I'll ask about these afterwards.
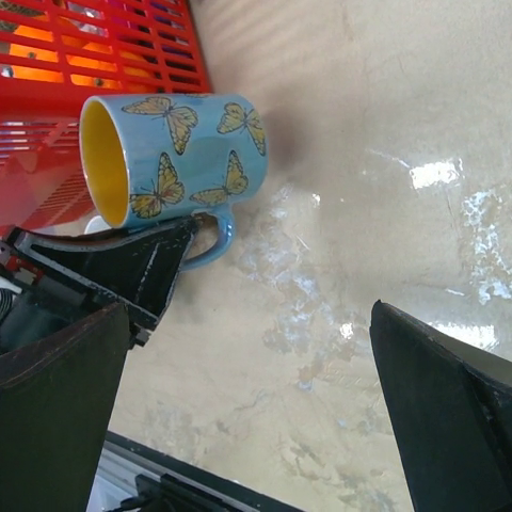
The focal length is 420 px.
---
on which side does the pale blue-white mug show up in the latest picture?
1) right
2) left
2
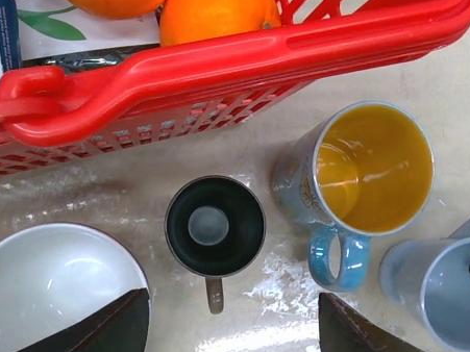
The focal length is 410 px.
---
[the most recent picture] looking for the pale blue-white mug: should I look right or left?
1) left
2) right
2
